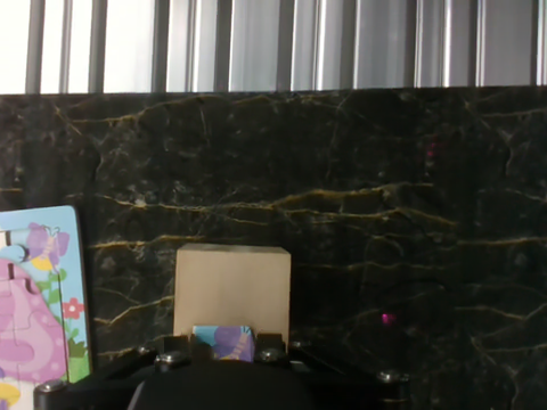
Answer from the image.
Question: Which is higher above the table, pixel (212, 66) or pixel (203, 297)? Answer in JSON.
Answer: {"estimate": "pixel (203, 297)"}

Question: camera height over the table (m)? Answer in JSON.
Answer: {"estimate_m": 0.320}

